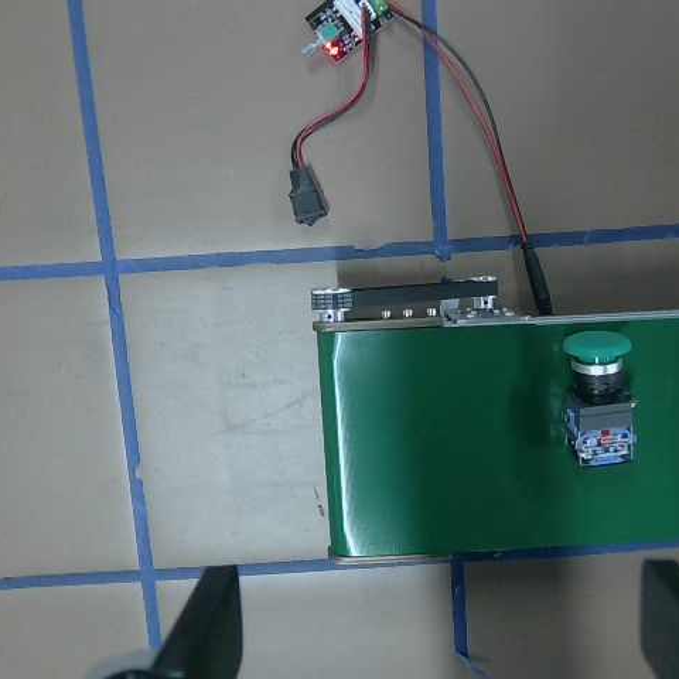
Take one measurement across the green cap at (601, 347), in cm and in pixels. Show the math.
Actual size ≈ 3.8 cm
Edge pixels: (563, 347), (630, 347)
Apparent size = 630 − 563 = 67 px
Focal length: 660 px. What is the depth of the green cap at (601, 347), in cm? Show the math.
Distance from the camera = focal length × actual size / apparent size = 660 × 3.8 / 67 = 37.4 cm
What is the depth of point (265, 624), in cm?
51.8
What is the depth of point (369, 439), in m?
0.419
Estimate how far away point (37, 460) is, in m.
0.495
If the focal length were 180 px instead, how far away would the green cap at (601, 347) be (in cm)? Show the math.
Distance from the camera = focal length × actual size / apparent size = 180 × 3.8 / 67 = 10.2 cm
